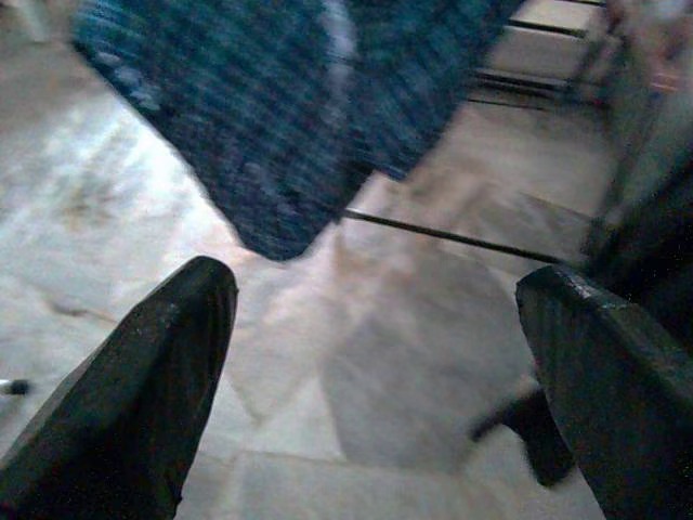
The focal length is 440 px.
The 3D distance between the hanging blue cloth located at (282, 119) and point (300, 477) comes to 58.1 cm.
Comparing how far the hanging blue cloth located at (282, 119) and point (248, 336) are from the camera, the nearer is the hanging blue cloth located at (282, 119).
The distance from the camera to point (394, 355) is 83.7 cm.
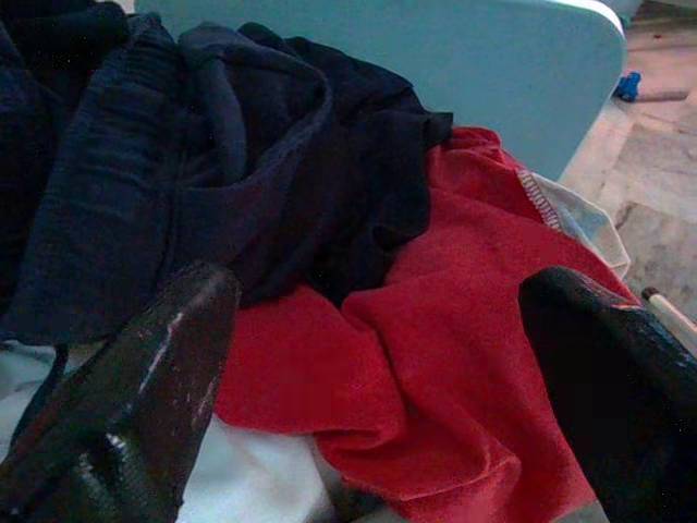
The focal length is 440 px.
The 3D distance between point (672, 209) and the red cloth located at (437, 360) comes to 113.0 cm.
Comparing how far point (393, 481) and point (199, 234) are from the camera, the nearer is point (393, 481).
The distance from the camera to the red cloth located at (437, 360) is 14.8 cm.
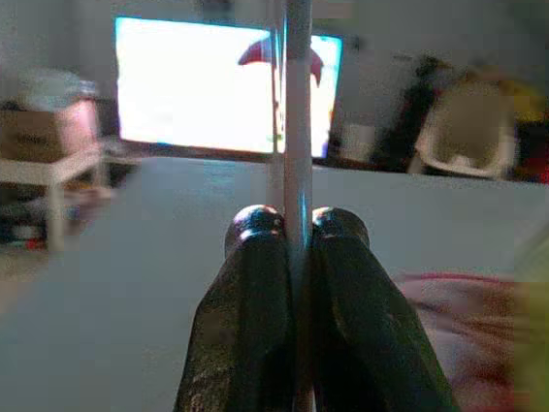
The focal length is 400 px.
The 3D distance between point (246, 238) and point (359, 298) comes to 2.6 cm.
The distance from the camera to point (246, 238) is 7.9 cm.
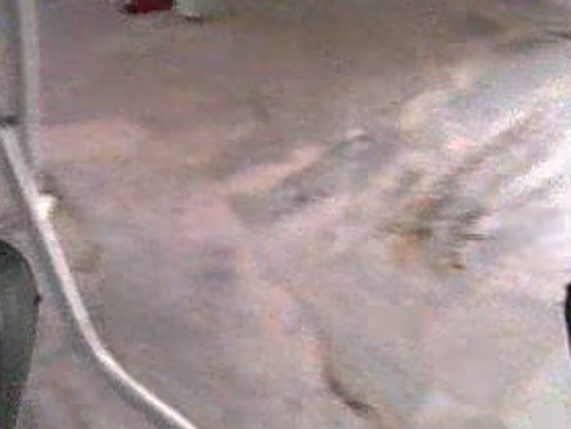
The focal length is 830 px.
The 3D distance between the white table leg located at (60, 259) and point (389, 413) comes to 41.8 cm.
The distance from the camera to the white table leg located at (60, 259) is 82.0 cm.
